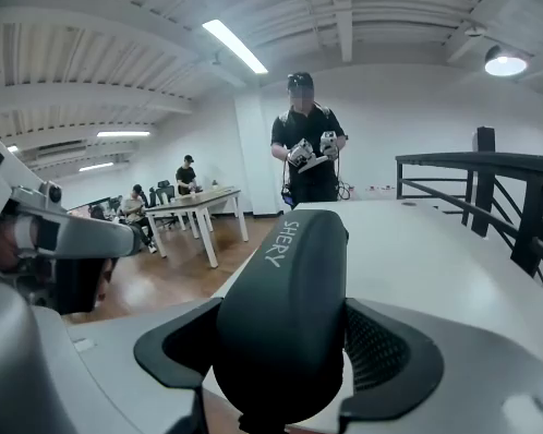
Find the depth of the point at column 321, row 175. I need it in m. Return JSON.
Answer: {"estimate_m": 1.00}
need distance the point at column 316, row 83 to the person near column 304, row 124
I need it in m. Return JSON.
Answer: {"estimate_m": 2.13}
How far is the point at column 370, row 75 to the point at column 378, row 98, in m? Return JSON.
Answer: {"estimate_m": 0.41}
Report the depth value at the person near column 304, row 124. I need it in m. Return JSON.
Answer: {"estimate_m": 0.95}
Tell me the distance from the viewpoint to the point at column 378, row 98. I need it in m. Return JSON.
Answer: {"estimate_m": 1.91}
